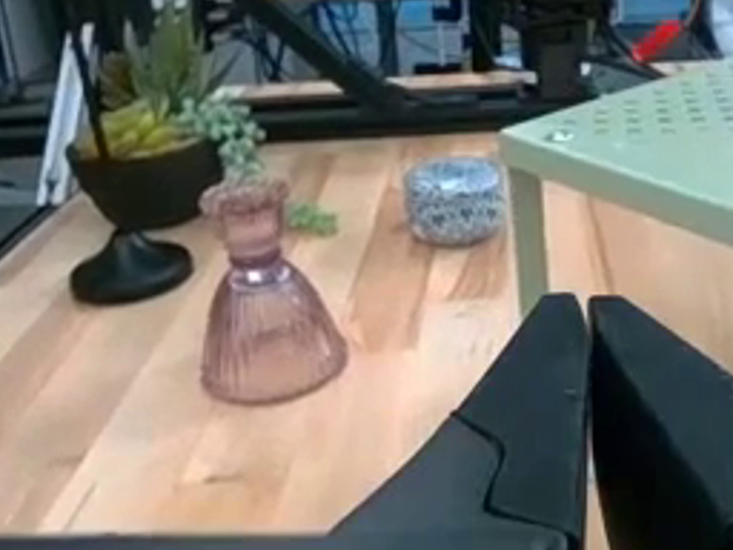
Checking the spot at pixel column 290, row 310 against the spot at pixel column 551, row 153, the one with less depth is the spot at pixel column 551, row 153.
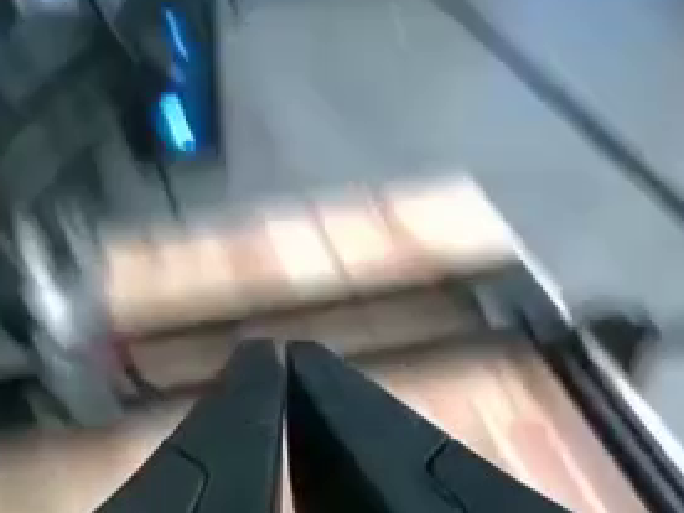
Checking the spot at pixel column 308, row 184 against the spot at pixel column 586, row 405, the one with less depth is the spot at pixel column 586, row 405.
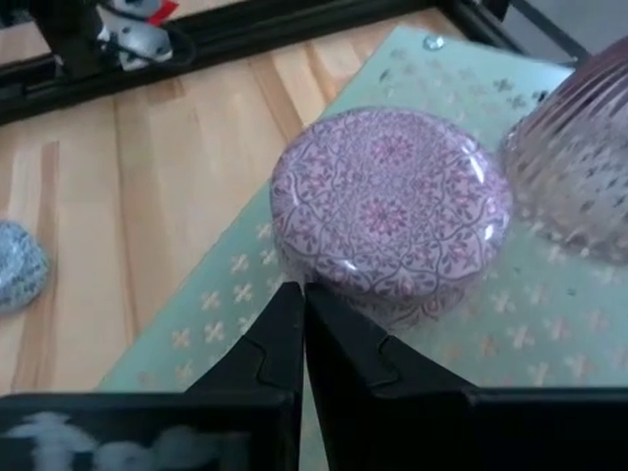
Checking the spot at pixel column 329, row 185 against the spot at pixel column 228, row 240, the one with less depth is the spot at pixel column 329, row 185.
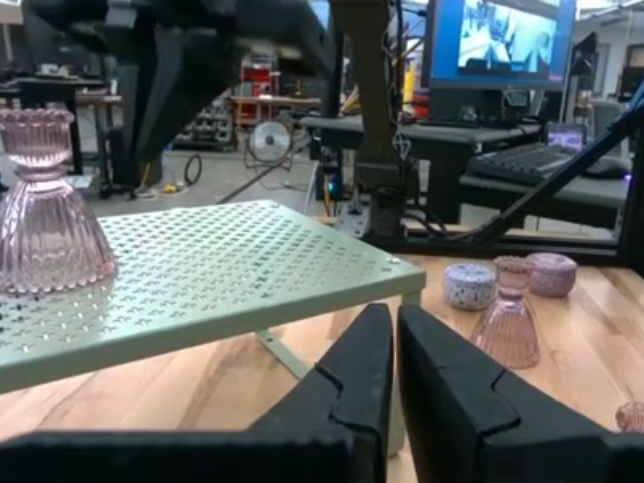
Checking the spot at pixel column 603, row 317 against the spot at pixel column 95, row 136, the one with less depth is the spot at pixel column 603, row 317.
